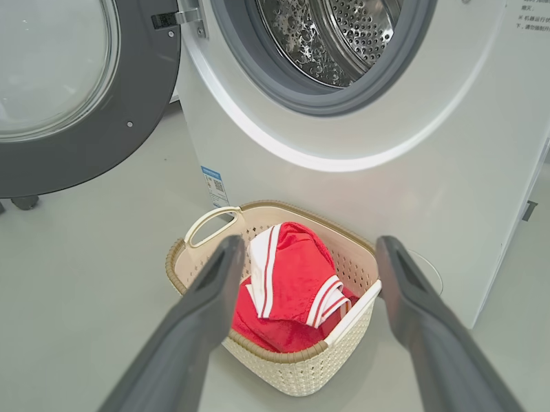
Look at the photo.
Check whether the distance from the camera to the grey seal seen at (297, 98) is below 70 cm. yes
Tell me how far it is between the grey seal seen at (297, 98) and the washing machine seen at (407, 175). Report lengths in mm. approximately 188 mm
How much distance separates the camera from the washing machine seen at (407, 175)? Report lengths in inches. approximately 15.9 in
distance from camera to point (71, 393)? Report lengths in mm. approximately 495 mm
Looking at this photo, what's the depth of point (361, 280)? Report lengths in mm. approximately 466 mm
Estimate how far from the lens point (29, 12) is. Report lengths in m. approximately 0.420 m
